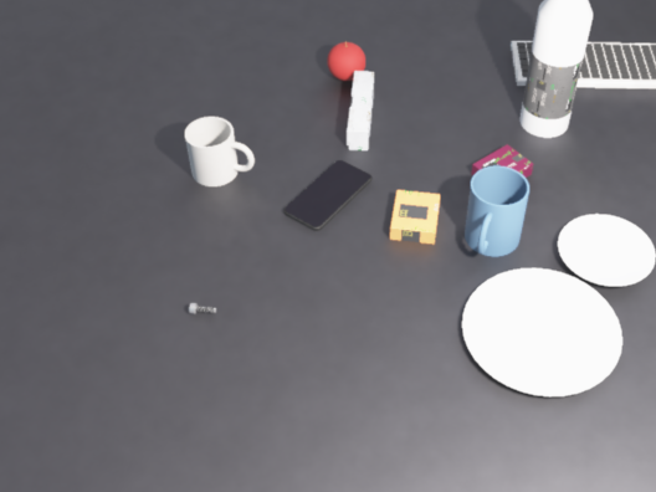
(1) Where along the depth axis is the bottle at <557, 56>, counting from the camera in feet?
Solution: 4.8 feet
(2) From where this photo was taken, how far away is the phone at <327, 195> in feet?
Solution: 4.9 feet
(3) Measure how far the mug at <218, 158> and the bottle at <557, 56> are from each other. (in feet)
Solution: 1.9 feet
(4) Which one's further back, the plate at <542, 332> or the spot at <283, 142>?
Solution: The spot at <283, 142>
(5) How far is the spot at <539, 66> from me, looking through this camera in feet?
Solution: 4.9 feet
